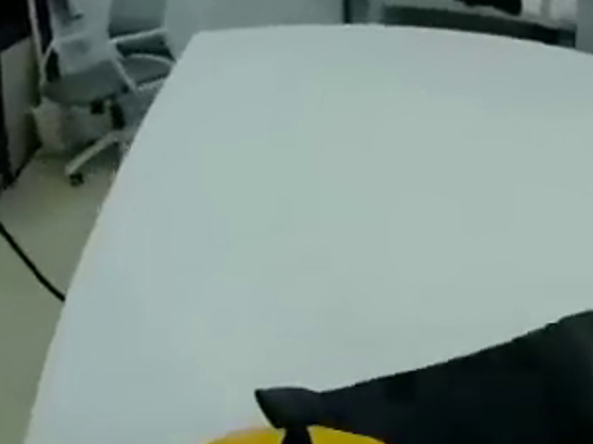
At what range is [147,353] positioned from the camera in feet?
0.467

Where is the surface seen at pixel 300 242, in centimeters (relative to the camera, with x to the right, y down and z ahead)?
(0.2, 1.0, 20.6)

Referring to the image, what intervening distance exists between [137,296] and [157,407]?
0.051 metres

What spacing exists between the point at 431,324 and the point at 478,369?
3.6 centimetres

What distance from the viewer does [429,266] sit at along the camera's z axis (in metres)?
0.207

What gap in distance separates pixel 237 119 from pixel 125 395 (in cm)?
22.6

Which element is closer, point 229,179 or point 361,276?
point 361,276

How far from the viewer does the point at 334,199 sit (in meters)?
0.241

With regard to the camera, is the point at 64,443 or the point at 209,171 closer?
the point at 64,443

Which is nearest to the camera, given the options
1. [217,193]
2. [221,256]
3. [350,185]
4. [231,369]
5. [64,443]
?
[64,443]

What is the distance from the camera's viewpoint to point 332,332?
165mm

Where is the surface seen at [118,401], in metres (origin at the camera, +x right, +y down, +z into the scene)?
(-0.061, 0.060, 0.125)

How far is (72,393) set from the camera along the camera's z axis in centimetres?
12.2

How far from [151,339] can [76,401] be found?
0.038 meters

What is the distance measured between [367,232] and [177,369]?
0.124 m

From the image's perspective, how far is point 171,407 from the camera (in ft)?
0.419

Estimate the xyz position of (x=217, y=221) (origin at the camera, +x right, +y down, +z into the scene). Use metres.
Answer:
(-0.040, -0.001, 0.209)

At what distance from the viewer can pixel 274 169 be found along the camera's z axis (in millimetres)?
257

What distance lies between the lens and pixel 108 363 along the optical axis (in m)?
0.135

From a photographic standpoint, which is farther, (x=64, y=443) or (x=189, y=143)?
(x=189, y=143)

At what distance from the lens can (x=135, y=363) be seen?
0.138 metres

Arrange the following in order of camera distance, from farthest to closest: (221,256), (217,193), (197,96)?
(197,96)
(217,193)
(221,256)

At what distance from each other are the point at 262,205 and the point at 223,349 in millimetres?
95
